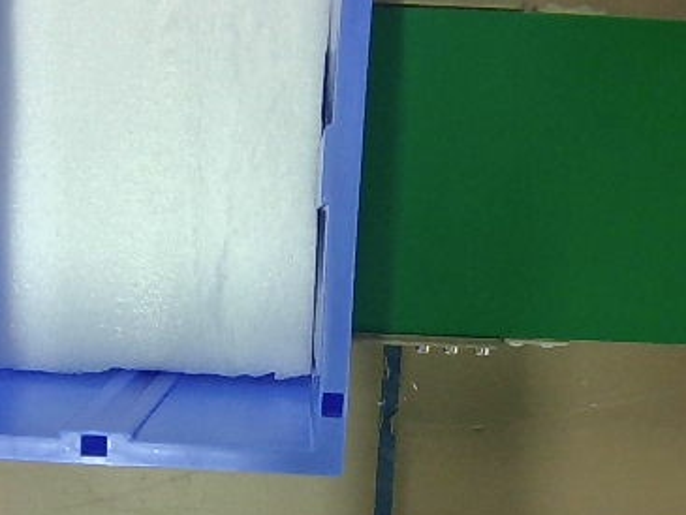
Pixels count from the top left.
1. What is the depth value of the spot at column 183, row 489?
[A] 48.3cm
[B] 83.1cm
A
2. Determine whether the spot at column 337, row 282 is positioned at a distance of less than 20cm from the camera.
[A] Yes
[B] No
B
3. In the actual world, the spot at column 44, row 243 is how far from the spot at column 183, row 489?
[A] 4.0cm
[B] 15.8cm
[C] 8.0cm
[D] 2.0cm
B
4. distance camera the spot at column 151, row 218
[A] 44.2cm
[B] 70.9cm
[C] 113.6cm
A
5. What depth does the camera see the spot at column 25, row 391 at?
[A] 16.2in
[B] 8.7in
A
